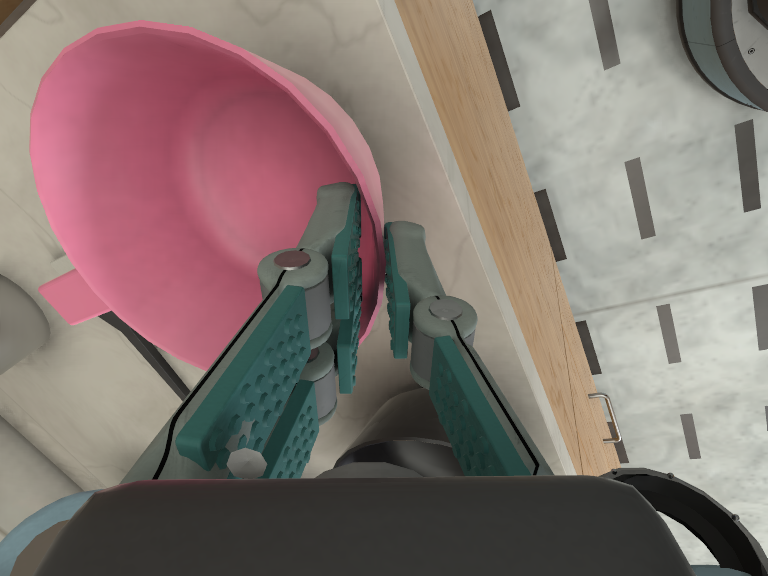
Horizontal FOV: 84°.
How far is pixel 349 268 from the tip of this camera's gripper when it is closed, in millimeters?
32

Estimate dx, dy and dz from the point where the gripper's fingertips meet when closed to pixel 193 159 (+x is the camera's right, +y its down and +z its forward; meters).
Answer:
(-0.085, -0.054, 0.064)

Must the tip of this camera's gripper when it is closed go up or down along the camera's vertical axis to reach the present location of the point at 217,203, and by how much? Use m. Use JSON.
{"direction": "up", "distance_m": 0.036}

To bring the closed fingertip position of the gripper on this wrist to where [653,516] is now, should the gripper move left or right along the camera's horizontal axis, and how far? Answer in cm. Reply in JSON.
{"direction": "right", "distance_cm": 1.7}

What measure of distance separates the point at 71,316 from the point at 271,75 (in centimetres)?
15.3

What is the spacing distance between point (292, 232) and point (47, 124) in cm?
9.8

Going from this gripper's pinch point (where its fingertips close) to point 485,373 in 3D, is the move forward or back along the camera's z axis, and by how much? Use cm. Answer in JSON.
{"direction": "back", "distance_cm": 4.6}

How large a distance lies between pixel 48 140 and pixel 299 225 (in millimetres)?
97

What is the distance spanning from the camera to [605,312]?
1205 mm

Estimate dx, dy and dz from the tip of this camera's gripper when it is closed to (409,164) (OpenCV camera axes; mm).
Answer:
(16, -55, 77)

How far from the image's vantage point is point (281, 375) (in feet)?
0.26

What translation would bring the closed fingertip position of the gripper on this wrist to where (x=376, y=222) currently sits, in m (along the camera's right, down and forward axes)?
(0.001, -0.014, -0.007)

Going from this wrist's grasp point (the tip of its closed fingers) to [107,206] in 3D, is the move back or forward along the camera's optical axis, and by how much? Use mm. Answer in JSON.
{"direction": "forward", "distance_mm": 43}

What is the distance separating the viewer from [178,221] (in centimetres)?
20.3

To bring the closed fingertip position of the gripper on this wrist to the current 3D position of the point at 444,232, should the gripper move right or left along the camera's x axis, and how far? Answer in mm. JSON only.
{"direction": "right", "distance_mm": 35}

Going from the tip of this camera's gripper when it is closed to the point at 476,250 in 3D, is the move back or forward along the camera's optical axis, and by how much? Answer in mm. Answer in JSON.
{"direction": "forward", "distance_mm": 92}

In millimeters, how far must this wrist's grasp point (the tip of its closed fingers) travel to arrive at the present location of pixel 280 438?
62

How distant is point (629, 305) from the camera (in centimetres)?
117.6

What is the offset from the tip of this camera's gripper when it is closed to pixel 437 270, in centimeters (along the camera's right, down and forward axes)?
(3.3, -0.4, 10.4)

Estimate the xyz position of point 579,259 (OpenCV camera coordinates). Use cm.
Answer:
(52.5, -7.7, 114.4)
